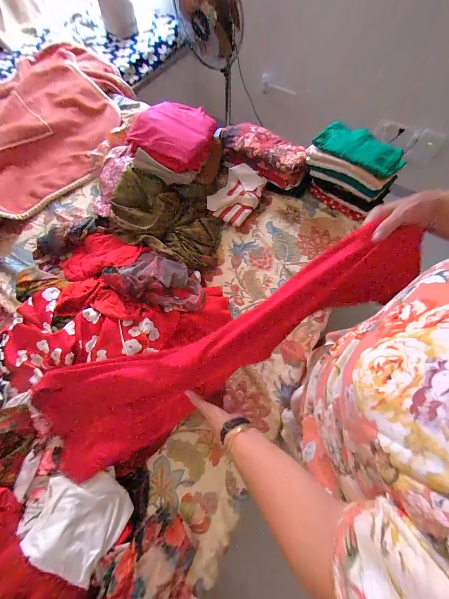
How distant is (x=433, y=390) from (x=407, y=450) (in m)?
0.047

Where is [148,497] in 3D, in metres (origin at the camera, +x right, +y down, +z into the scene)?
(-0.173, 0.454, 0.516)

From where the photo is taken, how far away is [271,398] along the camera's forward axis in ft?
1.965

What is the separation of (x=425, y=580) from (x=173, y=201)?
2.702 feet

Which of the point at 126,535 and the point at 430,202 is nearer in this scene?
the point at 430,202

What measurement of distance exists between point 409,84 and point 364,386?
1551mm

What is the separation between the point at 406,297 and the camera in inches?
9.67

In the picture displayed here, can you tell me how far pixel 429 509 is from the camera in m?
0.135

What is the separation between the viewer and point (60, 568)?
1.335 feet

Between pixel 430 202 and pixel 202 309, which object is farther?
pixel 202 309

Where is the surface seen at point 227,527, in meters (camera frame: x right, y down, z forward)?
(0.006, 0.510, 0.504)

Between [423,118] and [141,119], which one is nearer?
[141,119]

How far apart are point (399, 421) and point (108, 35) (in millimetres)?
1970

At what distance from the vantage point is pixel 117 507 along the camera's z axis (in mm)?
483

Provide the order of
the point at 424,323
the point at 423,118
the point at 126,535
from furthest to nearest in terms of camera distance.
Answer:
1. the point at 423,118
2. the point at 126,535
3. the point at 424,323

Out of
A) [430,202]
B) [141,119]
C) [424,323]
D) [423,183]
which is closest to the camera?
[424,323]

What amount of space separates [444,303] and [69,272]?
82.8 cm

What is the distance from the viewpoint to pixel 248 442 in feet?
1.282

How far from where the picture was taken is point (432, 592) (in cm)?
12.0

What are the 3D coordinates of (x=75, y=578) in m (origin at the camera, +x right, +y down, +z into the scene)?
(-0.272, 0.510, 0.412)

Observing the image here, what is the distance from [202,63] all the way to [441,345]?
150.2 cm

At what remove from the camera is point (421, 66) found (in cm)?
97.3

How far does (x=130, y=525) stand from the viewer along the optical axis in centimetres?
48.5
